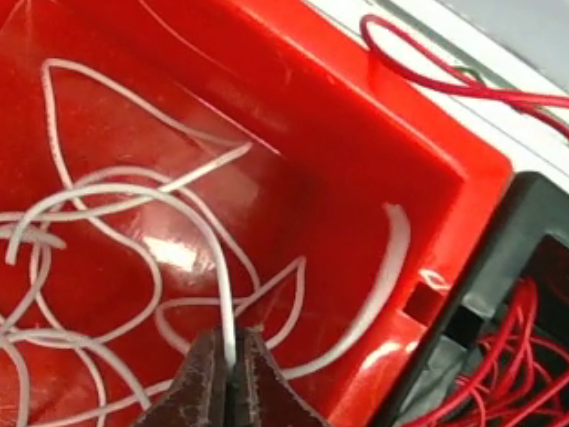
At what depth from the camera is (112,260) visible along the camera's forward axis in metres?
0.199

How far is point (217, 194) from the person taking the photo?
20.6 cm

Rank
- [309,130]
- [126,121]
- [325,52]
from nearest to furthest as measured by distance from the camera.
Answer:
[325,52]
[309,130]
[126,121]

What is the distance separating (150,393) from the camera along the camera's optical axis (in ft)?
0.661

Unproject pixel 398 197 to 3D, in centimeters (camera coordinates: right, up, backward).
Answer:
(2.5, 0.3, -15.8)

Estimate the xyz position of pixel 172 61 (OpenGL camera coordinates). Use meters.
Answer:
(-0.029, 0.039, -0.184)

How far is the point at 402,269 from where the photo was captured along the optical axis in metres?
0.145

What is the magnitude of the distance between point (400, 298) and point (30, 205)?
0.107 meters

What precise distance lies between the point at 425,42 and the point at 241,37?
6.24 inches

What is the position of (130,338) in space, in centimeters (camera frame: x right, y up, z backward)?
(-4.4, -3.6, -20.1)

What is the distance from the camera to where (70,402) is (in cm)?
19.6

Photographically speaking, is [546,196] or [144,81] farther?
[144,81]

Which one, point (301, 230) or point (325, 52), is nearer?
point (325, 52)

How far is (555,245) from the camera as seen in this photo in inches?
5.98

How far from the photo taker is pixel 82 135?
0.640 ft

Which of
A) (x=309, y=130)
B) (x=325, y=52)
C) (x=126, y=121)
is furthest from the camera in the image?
(x=126, y=121)

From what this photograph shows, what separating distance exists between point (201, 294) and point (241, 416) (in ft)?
0.366

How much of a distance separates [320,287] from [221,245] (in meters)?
0.040

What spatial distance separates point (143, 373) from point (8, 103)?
0.084 m

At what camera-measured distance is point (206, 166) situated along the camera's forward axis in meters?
0.205

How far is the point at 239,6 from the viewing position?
0.130 m
